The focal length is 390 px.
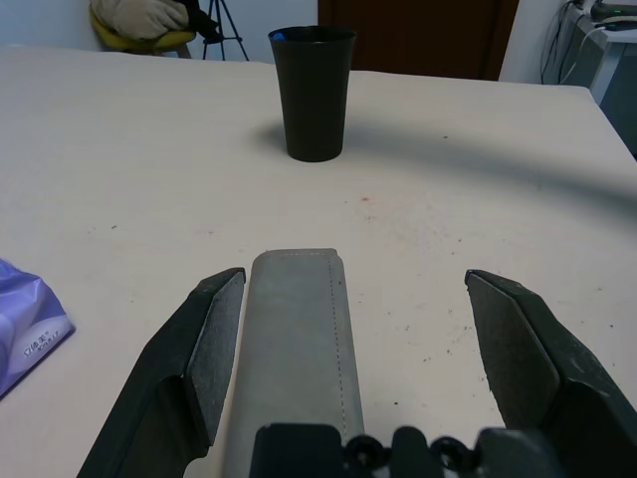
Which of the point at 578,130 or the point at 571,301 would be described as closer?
the point at 571,301

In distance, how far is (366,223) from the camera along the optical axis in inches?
12.35

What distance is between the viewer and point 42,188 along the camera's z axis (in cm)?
36.7

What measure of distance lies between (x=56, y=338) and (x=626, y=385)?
0.991 ft

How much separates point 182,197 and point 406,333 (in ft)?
0.759

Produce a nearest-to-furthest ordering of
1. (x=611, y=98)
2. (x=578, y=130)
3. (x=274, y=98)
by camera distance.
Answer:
(x=578, y=130), (x=274, y=98), (x=611, y=98)

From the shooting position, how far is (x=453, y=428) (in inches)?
7.13

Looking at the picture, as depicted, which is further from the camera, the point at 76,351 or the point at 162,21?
the point at 162,21

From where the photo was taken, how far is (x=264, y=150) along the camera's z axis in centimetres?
42.5

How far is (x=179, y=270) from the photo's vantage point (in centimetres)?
27.3

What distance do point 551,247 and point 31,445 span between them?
1.093 ft

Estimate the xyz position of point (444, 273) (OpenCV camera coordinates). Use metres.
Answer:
(0.085, 0.023, 0.265)

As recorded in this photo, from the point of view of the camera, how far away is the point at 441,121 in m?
0.480

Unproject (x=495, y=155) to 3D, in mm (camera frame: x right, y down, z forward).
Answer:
(184, -88, 406)

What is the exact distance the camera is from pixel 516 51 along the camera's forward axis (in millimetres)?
1803

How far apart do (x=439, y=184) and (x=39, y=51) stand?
0.940 meters

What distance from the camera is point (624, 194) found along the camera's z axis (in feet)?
1.117

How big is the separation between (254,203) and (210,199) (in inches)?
1.61

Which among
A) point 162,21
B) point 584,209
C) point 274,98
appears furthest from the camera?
point 162,21

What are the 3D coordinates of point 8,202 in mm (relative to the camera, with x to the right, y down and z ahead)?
(-279, -34, 349)

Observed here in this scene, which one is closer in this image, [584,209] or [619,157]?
[584,209]

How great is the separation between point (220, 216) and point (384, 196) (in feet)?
0.467

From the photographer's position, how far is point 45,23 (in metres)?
1.324
